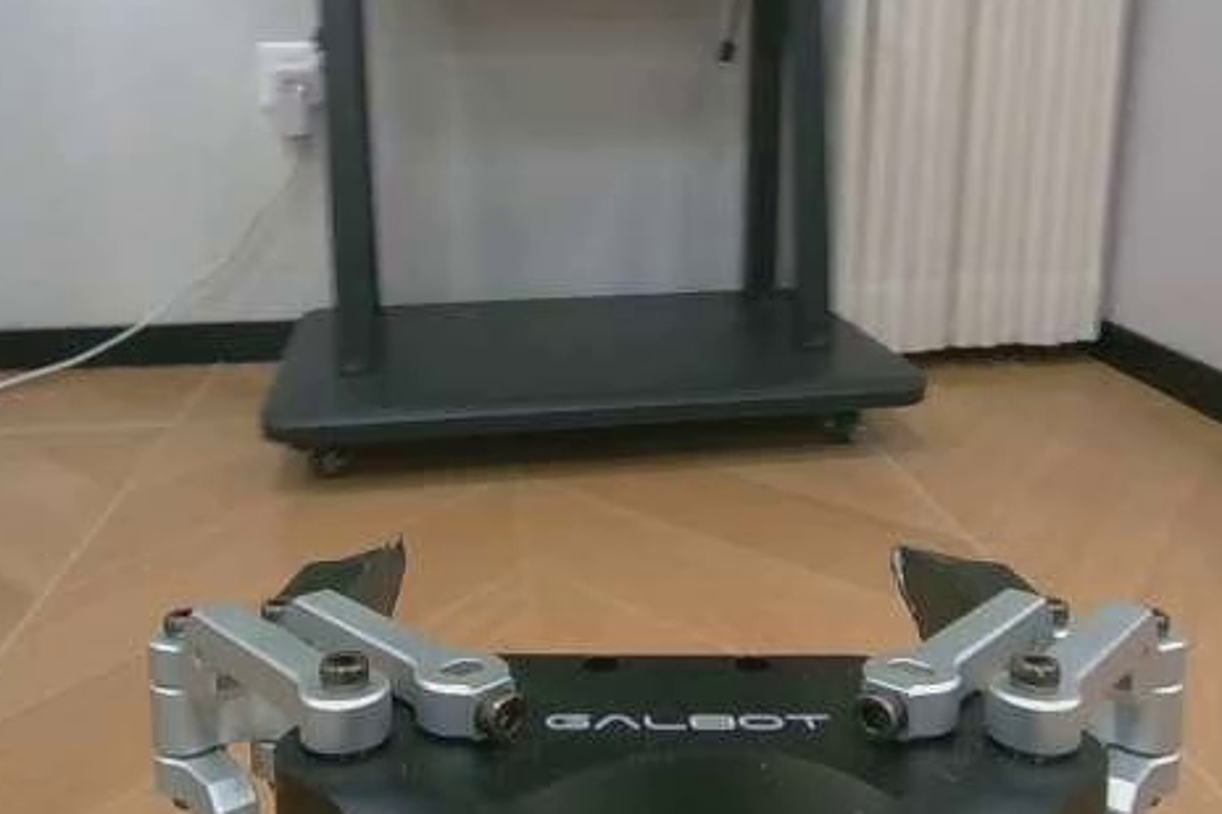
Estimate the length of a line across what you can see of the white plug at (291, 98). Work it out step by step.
Real size ≈ 12.9 cm
Endpoints: (291, 43), (291, 140)
Size in pixels = 140 - 43 = 97 px
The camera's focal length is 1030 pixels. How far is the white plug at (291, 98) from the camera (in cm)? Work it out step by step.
Depth = focal length × real size / size in pixels = 1030 × 12.9 / 97 = 137.0 cm
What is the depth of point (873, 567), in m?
0.888
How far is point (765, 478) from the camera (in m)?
1.065
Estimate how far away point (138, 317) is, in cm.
141.7
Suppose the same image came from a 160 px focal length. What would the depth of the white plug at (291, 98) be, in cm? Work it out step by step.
Depth = focal length × real size / size in pixels = 160 × 12.9 / 97 = 21.3 cm
